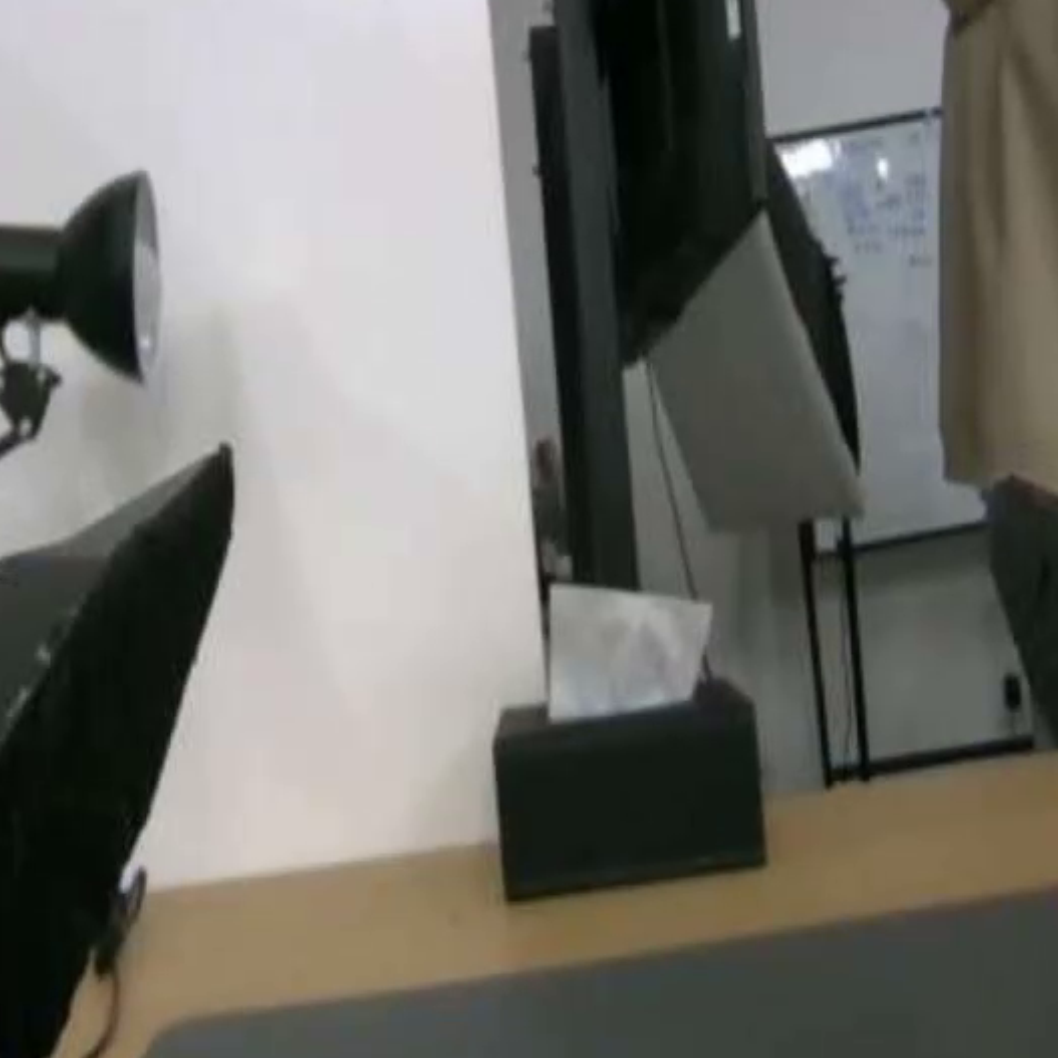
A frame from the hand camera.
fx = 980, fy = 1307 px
[INFO] the black tissue box at (x=643, y=796) max extent: 19.5cm.
[INFO] the black tissue box at (x=643, y=796) depth from viewpoint: 72.5cm.
